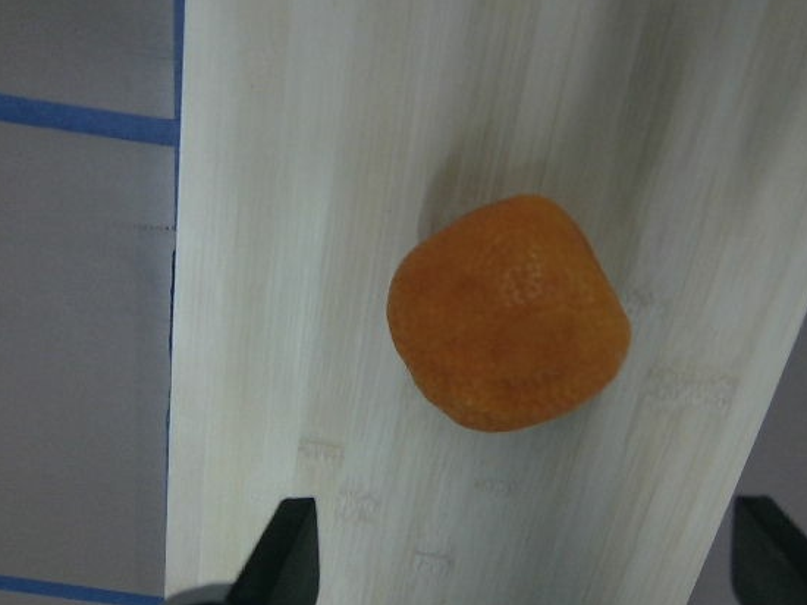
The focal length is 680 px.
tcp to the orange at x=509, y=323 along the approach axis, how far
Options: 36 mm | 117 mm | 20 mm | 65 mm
36 mm

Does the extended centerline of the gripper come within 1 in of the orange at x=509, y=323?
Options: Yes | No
No

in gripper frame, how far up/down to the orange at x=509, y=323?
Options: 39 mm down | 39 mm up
39 mm up

